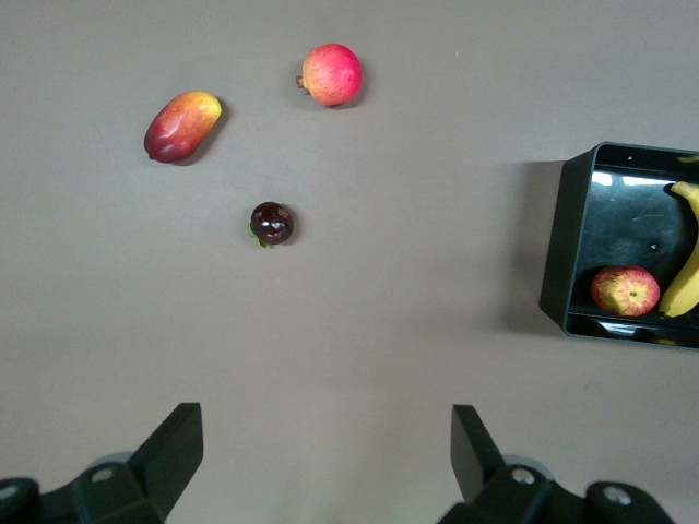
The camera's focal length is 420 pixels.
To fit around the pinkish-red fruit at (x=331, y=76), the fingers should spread 0.079 metres.
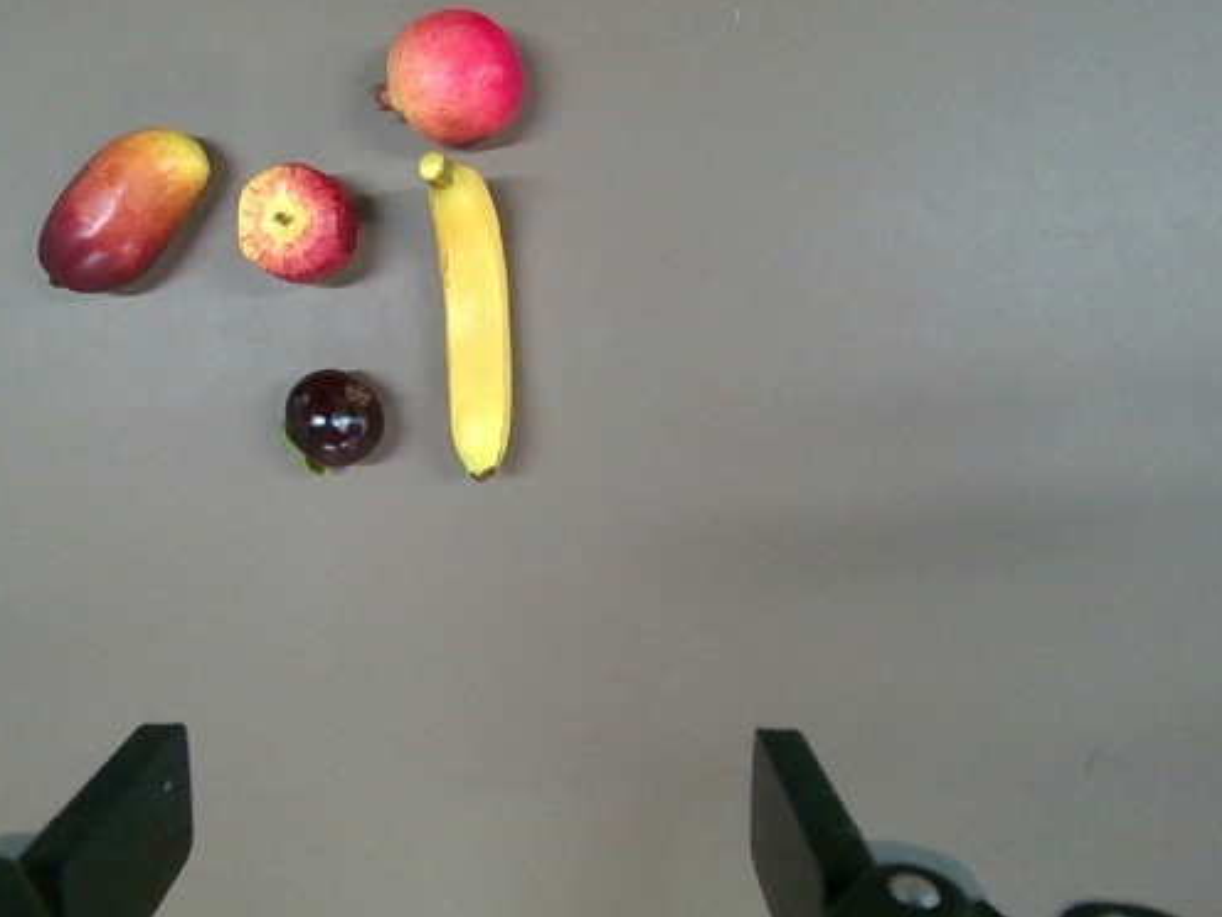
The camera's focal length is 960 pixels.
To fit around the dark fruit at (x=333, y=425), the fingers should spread 0.059 metres.
